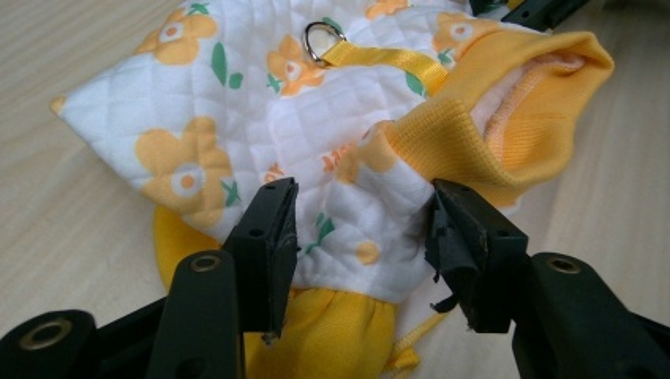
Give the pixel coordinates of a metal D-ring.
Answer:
(321,40)

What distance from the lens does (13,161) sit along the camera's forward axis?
5.13 inches

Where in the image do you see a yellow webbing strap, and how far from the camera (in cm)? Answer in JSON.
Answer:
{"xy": [387, 59], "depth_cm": 12.9}

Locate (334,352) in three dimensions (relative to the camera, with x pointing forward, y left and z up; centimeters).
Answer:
(8.4, 0.0, -4.0)

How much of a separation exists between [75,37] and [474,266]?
202mm

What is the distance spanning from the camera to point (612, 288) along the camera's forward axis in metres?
0.132

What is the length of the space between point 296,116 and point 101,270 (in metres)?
0.084

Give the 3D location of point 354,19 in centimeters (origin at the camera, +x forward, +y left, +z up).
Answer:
(16.6, -0.9, 8.2)

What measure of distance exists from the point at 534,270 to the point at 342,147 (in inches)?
2.58

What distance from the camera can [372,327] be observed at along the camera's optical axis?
0.091 m

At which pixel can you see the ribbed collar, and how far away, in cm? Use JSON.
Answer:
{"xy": [506, 125], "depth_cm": 12.2}

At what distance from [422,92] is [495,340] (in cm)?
8.9

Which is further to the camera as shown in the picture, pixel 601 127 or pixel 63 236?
pixel 601 127

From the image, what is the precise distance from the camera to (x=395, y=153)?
0.302 ft

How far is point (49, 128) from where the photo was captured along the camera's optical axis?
13.9 centimetres

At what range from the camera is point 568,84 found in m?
0.128

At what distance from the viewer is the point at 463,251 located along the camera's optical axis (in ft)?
0.259

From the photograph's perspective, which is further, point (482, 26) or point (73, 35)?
point (73, 35)

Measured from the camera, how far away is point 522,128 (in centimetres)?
11.9
